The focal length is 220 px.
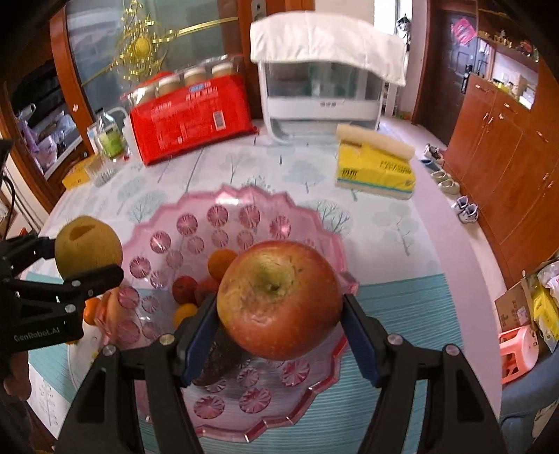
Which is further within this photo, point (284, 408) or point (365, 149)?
point (365, 149)

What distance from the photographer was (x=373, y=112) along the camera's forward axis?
35.5cm

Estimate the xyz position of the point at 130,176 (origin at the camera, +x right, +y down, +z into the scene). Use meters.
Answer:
(-0.390, -0.166, 0.437)

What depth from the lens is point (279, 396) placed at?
13.8cm

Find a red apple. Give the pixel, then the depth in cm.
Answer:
(280, 299), 8.7 cm

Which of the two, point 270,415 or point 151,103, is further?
point 151,103

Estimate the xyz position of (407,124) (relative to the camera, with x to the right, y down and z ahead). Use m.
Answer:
(1.748, -1.587, 2.221)

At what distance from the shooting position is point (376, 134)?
290 mm

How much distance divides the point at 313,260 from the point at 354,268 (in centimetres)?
18.0

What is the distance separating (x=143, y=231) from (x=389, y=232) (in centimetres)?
34.0

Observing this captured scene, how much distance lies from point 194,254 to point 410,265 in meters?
0.291

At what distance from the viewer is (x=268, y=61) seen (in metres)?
0.258

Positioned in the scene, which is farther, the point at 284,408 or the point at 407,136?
the point at 407,136

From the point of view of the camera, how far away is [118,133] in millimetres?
476

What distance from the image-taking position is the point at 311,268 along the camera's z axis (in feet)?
0.312

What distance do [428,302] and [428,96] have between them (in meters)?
3.219

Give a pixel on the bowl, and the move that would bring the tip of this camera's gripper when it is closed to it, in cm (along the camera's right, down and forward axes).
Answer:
[223,203], offset (-7.4, -8.4, 13.3)

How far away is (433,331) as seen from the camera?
0.195 meters

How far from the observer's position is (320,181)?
0.358 metres
